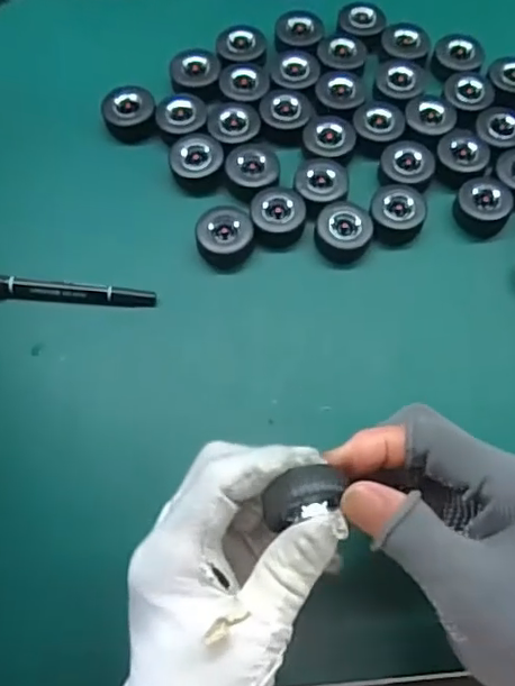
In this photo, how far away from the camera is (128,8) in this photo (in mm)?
520

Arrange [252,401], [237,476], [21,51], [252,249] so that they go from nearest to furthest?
[237,476]
[252,401]
[252,249]
[21,51]

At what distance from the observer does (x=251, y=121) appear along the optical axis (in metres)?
0.453

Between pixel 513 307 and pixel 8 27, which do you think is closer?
pixel 513 307

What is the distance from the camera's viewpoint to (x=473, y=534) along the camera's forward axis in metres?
0.270

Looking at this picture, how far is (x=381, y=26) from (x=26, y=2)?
11.07 inches

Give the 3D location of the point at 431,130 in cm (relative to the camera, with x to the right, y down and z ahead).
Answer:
(12.3, -15.1, 45.1)

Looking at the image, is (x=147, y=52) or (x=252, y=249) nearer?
(x=252, y=249)

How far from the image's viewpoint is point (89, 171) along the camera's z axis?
45.5cm

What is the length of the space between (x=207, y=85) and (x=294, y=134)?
2.97 inches

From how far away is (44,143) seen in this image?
0.462 metres

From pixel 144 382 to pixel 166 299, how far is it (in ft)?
0.184

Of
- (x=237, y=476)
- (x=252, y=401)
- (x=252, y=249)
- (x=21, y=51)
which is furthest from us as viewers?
(x=21, y=51)

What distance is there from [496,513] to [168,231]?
281mm

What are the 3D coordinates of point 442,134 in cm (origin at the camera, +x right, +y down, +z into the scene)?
(13.1, -14.8, 45.1)

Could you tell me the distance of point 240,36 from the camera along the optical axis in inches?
19.11

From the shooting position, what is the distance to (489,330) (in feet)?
1.387

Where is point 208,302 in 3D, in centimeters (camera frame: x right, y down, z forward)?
(-3.2, -2.6, 42.0)

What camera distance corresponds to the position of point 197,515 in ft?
0.864

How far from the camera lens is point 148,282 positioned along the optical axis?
1.387 feet

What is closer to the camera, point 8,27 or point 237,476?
point 237,476

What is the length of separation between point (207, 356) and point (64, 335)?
9.0 cm
